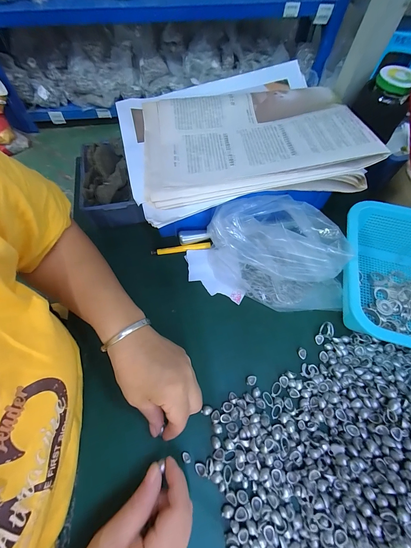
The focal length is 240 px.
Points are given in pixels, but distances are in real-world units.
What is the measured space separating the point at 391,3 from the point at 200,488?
555mm

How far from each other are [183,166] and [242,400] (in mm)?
290

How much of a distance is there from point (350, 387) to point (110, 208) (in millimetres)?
381

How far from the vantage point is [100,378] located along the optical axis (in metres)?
0.294

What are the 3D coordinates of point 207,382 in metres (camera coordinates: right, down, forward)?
(0.002, 0.132, 0.294)

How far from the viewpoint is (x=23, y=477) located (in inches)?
6.62

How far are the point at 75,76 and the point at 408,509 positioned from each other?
2.337m

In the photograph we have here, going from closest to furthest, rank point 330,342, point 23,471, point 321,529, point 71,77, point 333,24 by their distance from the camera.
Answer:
1. point 23,471
2. point 321,529
3. point 330,342
4. point 333,24
5. point 71,77

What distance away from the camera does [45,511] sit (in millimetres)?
181

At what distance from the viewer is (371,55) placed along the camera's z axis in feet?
1.016

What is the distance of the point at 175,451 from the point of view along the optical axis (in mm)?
260

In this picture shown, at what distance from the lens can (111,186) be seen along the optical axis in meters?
0.368

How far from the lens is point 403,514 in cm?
20.9

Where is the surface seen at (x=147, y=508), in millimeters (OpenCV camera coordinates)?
(-48, 192, 200)

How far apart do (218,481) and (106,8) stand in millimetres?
2142

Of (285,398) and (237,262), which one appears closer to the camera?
(285,398)

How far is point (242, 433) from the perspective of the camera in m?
0.267

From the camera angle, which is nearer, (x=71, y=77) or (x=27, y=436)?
(x=27, y=436)

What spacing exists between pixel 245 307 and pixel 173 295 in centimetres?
10.1

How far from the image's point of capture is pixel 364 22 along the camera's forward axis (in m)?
0.292

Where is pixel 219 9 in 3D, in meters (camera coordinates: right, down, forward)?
(0.074, -1.374, 1.262)

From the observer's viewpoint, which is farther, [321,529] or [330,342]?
[330,342]

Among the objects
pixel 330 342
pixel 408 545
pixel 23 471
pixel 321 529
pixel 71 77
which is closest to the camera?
pixel 23 471
